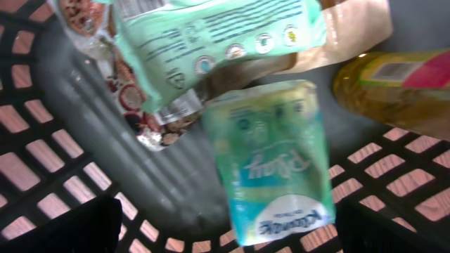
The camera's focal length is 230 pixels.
Suppose the pale green packet located at x=263, y=119 is rotated so it points at the translucent yellow bottle located at x=391, y=86. Does it then point right or left in the camera's view?
Right.
Which edge of the photo, right or left, is the translucent yellow bottle located at x=391, y=86 nearer to?
Right.
Suppose the pale green packet located at x=263, y=119 were placed in the translucent yellow bottle located at x=391, y=86's spot. Would it appear larger in the camera image than it does now?
No.
